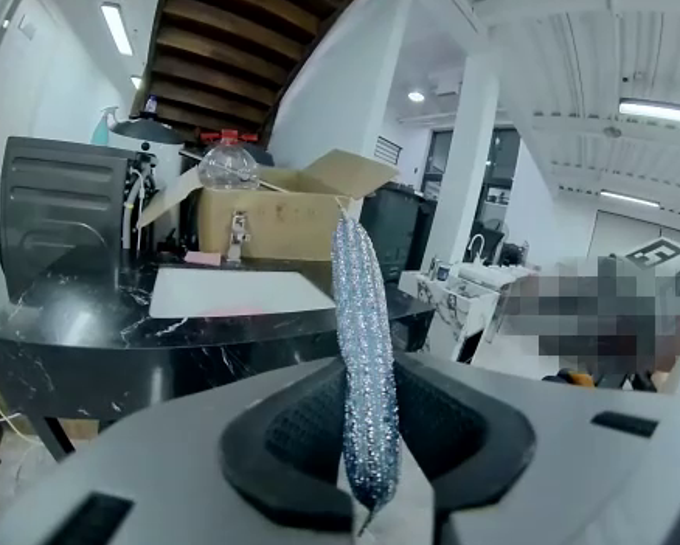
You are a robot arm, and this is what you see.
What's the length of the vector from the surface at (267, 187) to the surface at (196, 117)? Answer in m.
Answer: 1.901 m
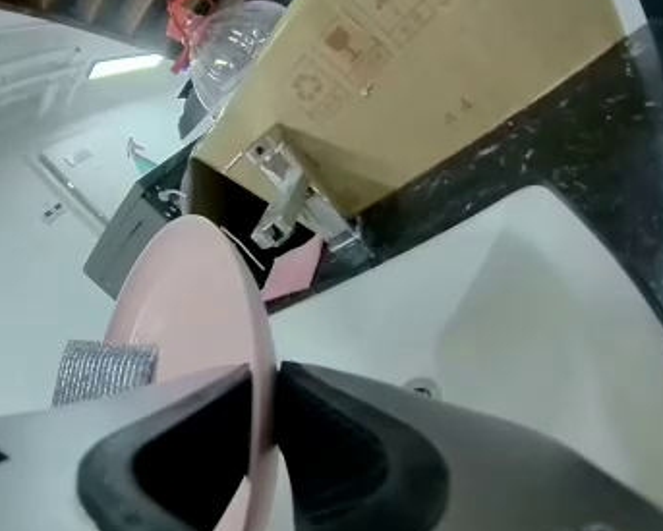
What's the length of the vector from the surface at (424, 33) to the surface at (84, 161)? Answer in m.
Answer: 2.976 m
